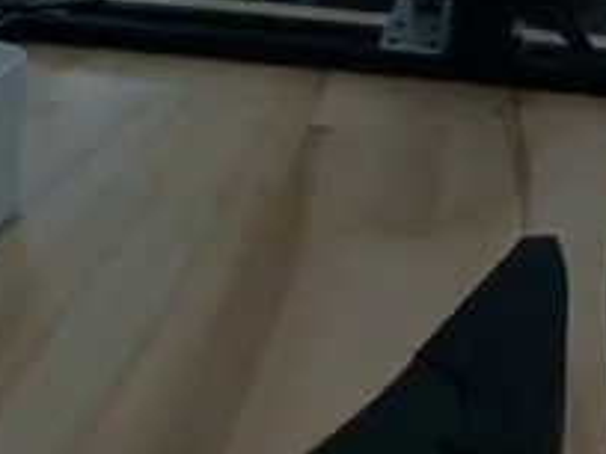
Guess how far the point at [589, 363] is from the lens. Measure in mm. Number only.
412
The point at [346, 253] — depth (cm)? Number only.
50.0
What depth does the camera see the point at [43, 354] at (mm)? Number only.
423
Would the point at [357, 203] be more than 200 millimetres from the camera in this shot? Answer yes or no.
Yes.
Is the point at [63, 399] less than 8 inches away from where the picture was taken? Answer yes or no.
No.
